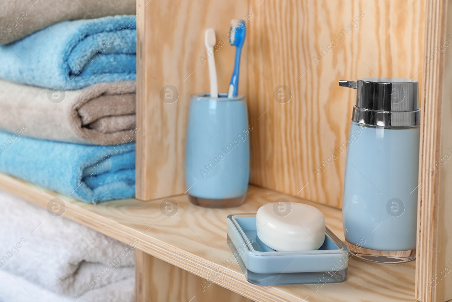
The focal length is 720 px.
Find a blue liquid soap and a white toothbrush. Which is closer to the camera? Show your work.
Blue liquid soap: pixel (382, 170), depth: about 63.9 cm
White toothbrush: pixel (211, 61), depth: about 83.8 cm
Compare the depths: 63.9 < 83.8
Closer to the camera: blue liquid soap
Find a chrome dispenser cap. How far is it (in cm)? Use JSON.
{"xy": [386, 101], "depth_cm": 63.0}
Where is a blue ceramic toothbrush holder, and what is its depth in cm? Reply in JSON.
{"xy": [217, 151], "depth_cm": 80.8}
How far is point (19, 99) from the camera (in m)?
0.869
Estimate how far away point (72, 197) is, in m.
0.828
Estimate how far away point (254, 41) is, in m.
0.896
